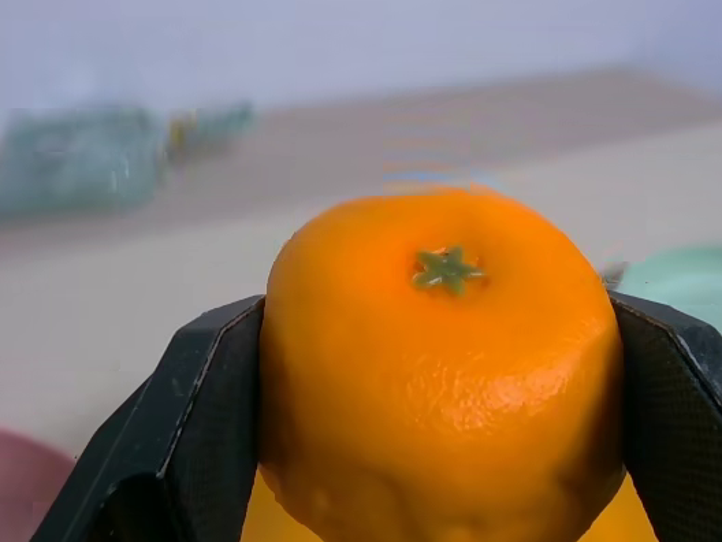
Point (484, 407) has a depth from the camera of 69 mm.
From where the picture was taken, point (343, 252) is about 85 mm away.
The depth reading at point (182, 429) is 62 mm.
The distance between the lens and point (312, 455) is 75 mm.
